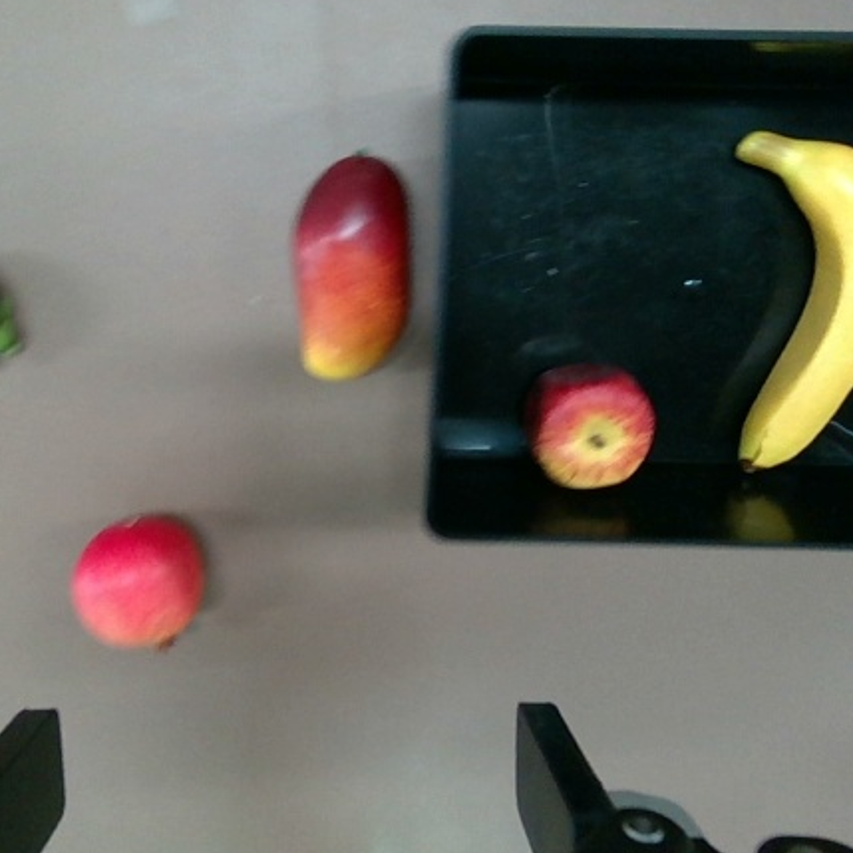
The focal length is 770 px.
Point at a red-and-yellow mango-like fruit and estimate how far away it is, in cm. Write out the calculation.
Pixel: (350, 243)
Edge pixels: (350, 156), (350, 378)
Size in pixels = 378 - 156 = 222 px
Physical size ~ 11.8 cm
Distance = focal length * physical size / size in pixels = 770 * 11.8 / 222 = 40.9 cm
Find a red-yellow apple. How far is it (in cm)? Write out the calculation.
Pixel: (589, 414)
Edge pixels: (527, 426), (653, 426)
Size in pixels = 653 - 527 = 126 px
Physical size ~ 6.6 cm
Distance = focal length * physical size / size in pixels = 770 * 6.6 / 126 = 40.3 cm
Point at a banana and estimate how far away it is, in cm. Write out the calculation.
Pixel: (846, 199)
Edge pixels: (820, 141), (824, 425)
Size in pixels = sqrt((824 - 820)**2 + (425 - 141)**2) = 284 px
Physical size ~ 15.6 cm
Distance = focal length * physical size / size in pixels = 770 * 15.6 / 284 = 42.3 cm
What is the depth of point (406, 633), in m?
0.53
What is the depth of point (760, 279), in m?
0.45
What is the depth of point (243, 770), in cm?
57.7
